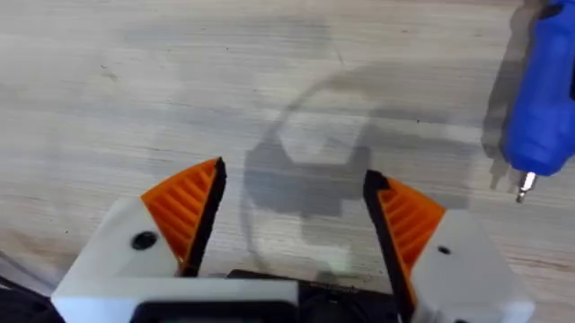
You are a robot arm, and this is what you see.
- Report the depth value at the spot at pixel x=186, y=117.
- 28.8 centimeters
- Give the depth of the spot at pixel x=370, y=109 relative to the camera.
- 26.4 centimeters
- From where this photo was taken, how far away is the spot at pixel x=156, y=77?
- 28.6 centimeters
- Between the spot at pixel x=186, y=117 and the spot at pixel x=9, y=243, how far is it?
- 24.5 centimeters
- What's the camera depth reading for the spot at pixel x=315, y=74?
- 26.5 centimeters
